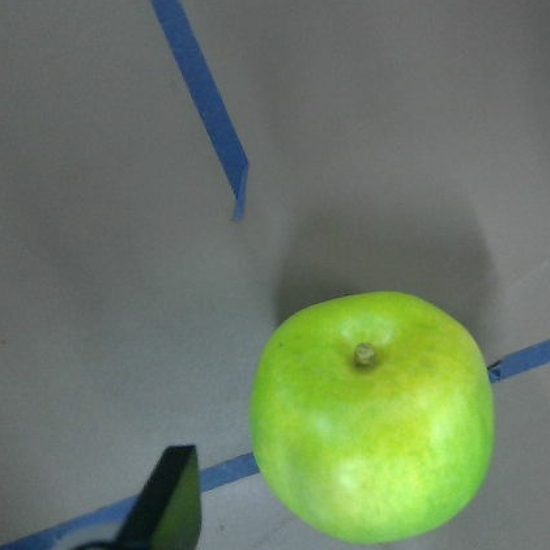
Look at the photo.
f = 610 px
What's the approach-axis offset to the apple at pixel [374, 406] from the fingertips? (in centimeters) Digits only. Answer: 1.9
